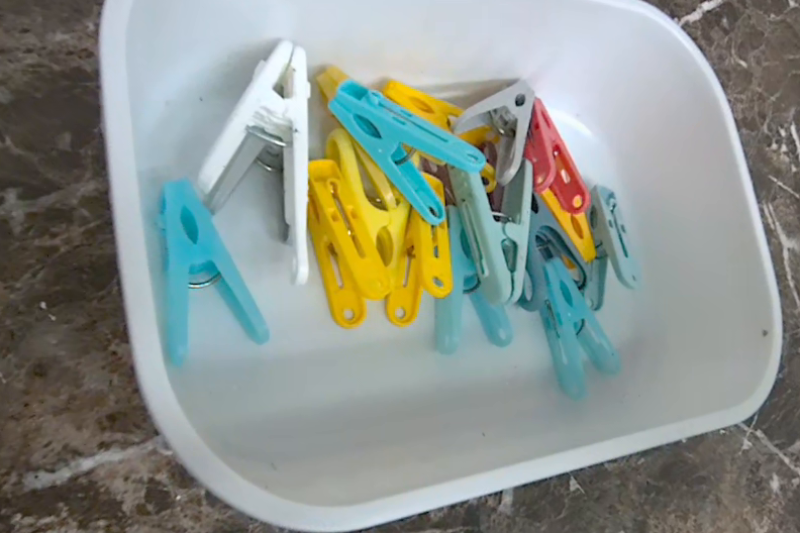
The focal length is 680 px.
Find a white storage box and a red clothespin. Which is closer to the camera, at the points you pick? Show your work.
White storage box: at (342, 430), depth ≈ 23.7 cm
Red clothespin: at (552, 161), depth ≈ 28.0 cm
Compare the depths: 23.7 < 28.0
Closer to the camera: white storage box
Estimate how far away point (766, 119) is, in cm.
42.8
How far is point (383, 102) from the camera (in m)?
0.237
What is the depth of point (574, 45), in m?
0.285
